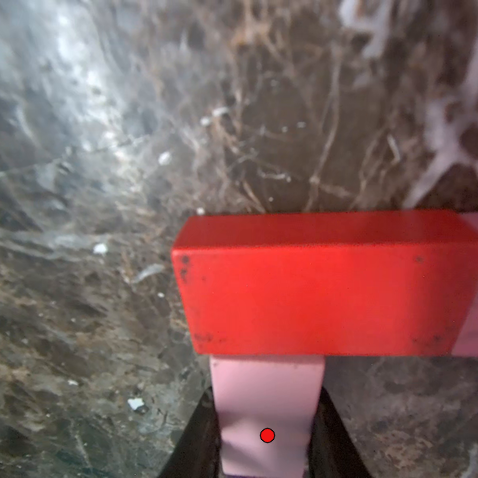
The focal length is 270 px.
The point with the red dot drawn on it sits 3 inches from the camera.
